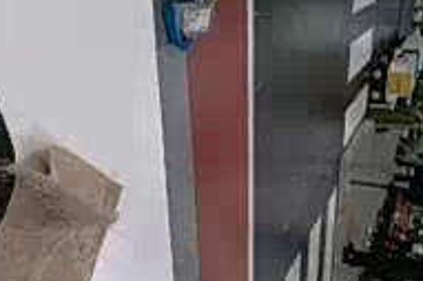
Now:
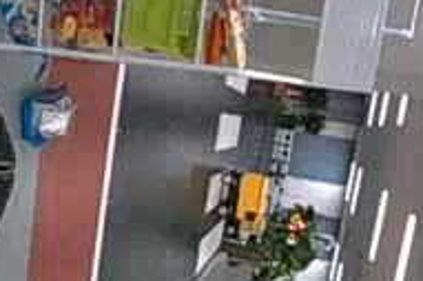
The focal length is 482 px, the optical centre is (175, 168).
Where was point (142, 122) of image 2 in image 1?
out of view
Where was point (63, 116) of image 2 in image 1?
[204, 12]
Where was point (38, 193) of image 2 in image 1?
[190, 95]
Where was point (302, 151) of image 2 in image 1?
out of view
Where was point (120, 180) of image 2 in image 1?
[262, 65]
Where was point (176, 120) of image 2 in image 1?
out of view
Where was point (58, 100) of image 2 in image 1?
out of view
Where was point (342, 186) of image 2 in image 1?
out of view
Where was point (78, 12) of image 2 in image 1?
out of view
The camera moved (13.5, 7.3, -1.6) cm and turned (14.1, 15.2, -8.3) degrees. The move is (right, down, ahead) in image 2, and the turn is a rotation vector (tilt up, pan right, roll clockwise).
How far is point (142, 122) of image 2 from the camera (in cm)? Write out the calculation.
Match in image 1: out of view, so can't triangulate
Depth by eye ≈ 383.2 cm
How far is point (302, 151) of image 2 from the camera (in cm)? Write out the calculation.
Match in image 1: out of view, so can't triangulate
Depth by eye ≈ 1294.7 cm
